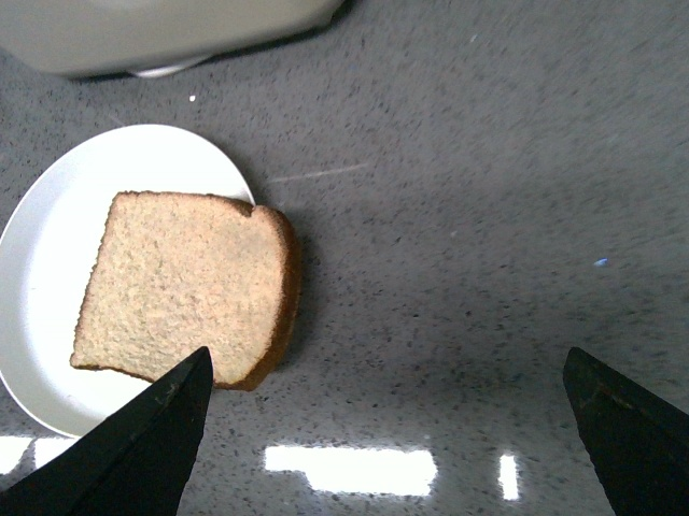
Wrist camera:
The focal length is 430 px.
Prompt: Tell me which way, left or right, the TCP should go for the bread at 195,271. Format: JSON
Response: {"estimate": "left"}

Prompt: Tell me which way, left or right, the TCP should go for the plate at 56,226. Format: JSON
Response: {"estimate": "left"}

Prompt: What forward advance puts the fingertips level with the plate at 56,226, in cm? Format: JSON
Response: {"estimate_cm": 17.9}

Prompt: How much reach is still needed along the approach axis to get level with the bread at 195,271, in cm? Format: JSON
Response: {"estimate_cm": 11.4}

